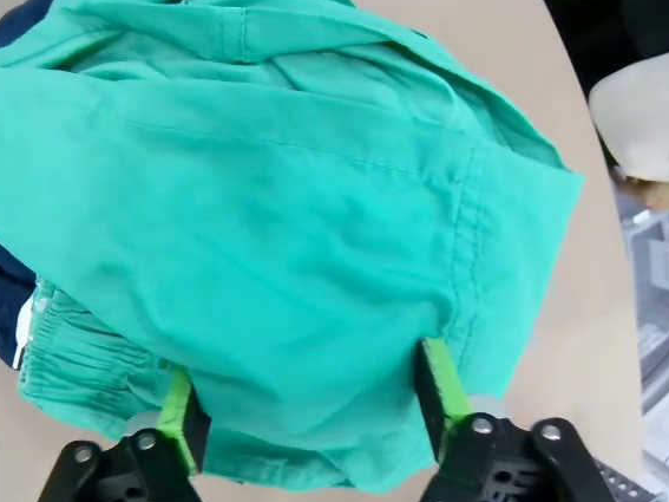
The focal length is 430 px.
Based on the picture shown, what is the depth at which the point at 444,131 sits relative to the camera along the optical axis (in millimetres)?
122

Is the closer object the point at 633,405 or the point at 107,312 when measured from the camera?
the point at 107,312

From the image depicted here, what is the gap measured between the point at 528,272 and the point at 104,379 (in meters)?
0.151

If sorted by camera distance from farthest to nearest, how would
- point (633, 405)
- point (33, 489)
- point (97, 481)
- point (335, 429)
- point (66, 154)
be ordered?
point (633, 405) → point (33, 489) → point (335, 429) → point (66, 154) → point (97, 481)

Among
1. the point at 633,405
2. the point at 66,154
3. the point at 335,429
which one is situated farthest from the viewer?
the point at 633,405

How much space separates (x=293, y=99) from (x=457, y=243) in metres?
0.065

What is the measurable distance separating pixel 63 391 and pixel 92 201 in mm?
71

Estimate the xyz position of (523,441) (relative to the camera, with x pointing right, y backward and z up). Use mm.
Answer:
(46, -90, -45)

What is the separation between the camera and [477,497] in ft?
0.238

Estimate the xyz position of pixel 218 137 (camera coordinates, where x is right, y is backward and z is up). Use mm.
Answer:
(-32, -115, 32)

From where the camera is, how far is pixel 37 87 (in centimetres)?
10.7

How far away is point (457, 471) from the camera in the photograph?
0.080 m

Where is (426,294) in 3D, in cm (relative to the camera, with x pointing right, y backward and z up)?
(2.8, -12.8, -1.3)

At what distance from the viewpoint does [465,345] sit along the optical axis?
13.6 centimetres

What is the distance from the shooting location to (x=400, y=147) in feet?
0.397

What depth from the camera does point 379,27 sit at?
0.431ft

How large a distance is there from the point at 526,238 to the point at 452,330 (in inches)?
1.67

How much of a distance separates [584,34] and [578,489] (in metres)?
0.464

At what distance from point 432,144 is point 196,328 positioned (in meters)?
0.086

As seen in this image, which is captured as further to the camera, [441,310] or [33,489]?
[33,489]

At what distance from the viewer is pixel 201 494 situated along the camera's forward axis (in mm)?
253

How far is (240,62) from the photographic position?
0.437 feet

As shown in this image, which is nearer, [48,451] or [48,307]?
[48,307]
